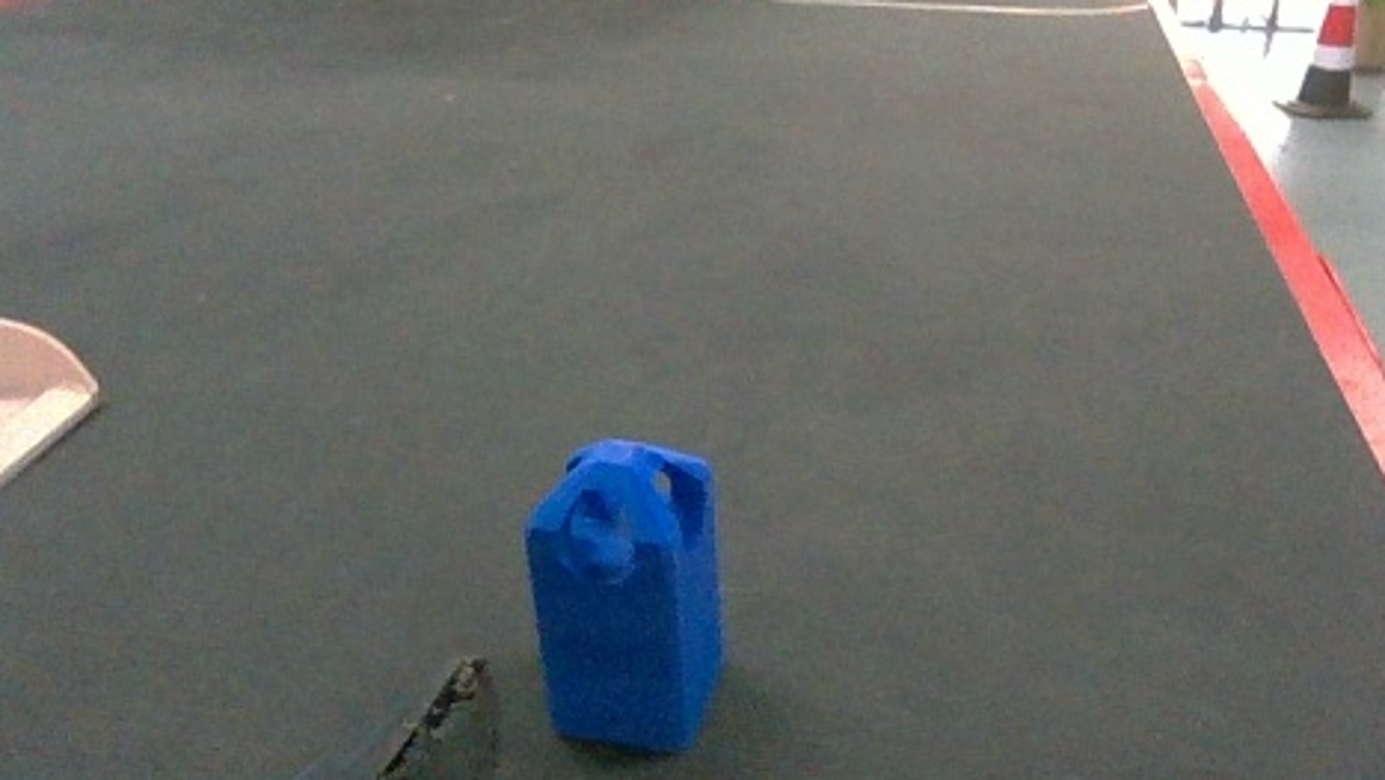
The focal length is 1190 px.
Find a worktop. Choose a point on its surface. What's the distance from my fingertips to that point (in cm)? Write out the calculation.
Where the fingertips would meet: at (966, 633), depth ≈ 10.1 cm
Worktop: at (867, 283), depth ≈ 70.1 cm
Forward = object depth − fingertip depth = 70.1 − 10.1 = 60.0 cm
Right of the fingertips ≈ -0.5 cm
Down from the fingertips ≈ -7.2 cm
Distance = √(forward² + right² + down²) = √(60.0² + (-0.5)² + (-7.2)²) = 60.4 cm
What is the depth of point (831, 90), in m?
1.070
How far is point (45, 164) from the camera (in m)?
0.843
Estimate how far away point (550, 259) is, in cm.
71.9
